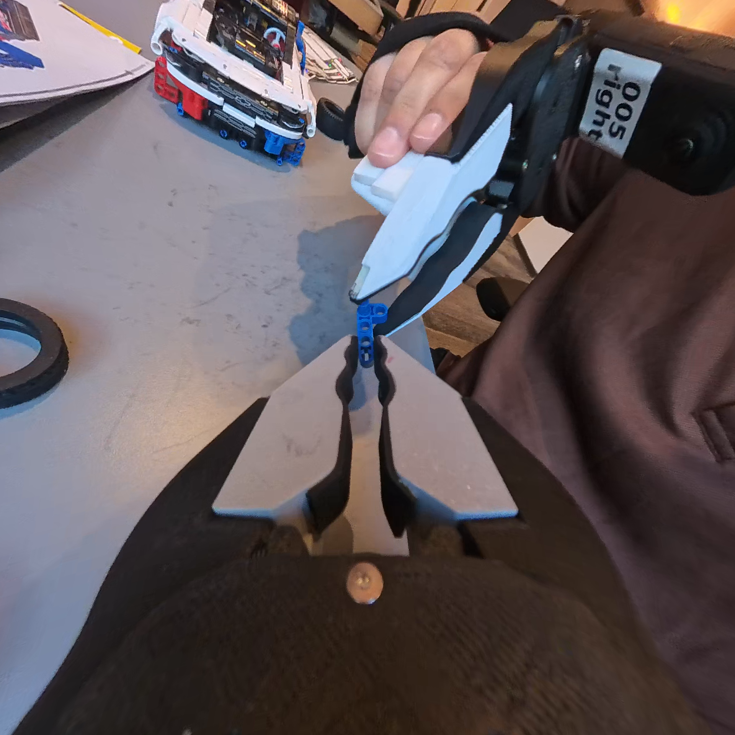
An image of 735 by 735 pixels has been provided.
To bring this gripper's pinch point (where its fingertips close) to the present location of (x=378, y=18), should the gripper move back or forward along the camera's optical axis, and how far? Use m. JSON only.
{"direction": "forward", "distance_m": 0.408}

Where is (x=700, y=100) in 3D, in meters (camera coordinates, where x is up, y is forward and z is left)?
(0.105, 0.121, -0.131)

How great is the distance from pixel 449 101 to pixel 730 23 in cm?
548.3

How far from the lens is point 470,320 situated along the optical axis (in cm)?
178.2

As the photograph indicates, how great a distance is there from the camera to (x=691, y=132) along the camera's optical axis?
0.422 ft

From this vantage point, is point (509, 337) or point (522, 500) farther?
point (509, 337)

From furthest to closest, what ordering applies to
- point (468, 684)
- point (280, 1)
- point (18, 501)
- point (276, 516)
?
point (280, 1) > point (18, 501) > point (276, 516) > point (468, 684)

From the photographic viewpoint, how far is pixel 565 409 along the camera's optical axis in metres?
0.231

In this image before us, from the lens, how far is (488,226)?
168 mm

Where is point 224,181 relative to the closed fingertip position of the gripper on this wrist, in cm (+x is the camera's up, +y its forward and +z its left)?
(13.0, 8.9, 11.1)

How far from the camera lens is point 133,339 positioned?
0.491ft

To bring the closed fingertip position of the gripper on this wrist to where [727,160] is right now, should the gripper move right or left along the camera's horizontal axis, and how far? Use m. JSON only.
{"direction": "right", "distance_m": 0.145}

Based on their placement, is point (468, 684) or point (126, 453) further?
point (126, 453)

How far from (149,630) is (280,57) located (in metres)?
0.415

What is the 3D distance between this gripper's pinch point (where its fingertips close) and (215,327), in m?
0.090

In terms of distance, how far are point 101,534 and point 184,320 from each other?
0.103 meters

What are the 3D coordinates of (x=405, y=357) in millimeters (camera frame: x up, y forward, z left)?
(4, 114, -14)

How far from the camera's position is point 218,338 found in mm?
174

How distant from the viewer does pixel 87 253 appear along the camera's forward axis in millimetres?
158

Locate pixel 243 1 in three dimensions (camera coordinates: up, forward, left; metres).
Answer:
(0.339, 0.286, 0.115)

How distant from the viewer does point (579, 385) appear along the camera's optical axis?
22.3cm

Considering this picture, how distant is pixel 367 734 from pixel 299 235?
10.83 inches

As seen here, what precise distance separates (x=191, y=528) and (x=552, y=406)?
25.0 cm

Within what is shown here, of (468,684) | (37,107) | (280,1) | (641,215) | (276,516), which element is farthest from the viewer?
(280,1)

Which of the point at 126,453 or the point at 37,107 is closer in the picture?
the point at 126,453

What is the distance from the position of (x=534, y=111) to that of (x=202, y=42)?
0.853 feet

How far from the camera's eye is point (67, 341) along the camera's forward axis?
0.443 ft
